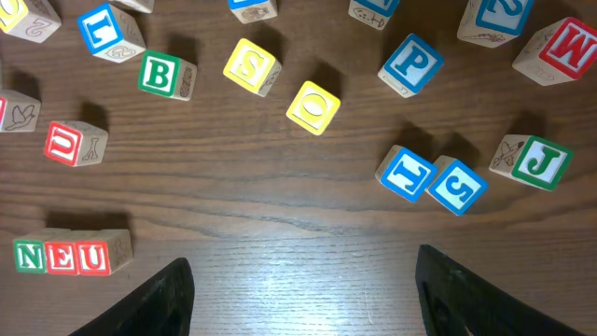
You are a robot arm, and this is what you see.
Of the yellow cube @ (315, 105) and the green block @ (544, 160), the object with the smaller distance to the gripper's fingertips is the yellow cube.
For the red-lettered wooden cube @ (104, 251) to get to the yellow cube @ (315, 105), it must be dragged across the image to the right.
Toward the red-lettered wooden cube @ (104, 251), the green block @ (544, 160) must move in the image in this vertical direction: down.
